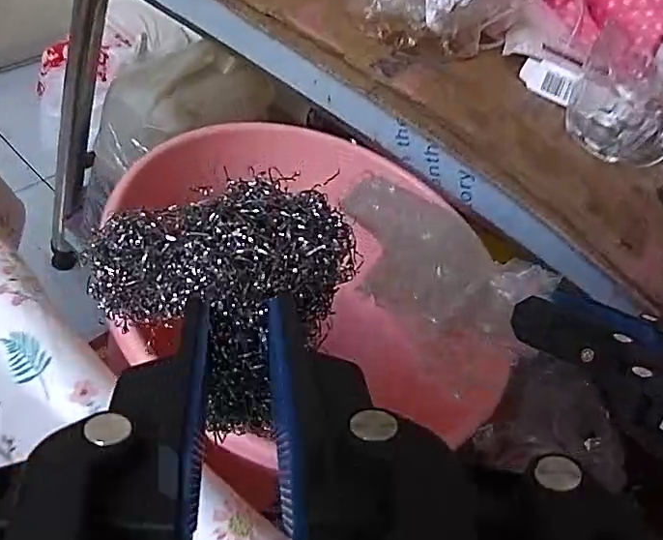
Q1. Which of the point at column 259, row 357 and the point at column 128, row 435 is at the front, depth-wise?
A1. point at column 128, row 435

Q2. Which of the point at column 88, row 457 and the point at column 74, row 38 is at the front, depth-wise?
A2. point at column 88, row 457

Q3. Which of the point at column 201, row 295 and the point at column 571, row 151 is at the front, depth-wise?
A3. point at column 201, row 295

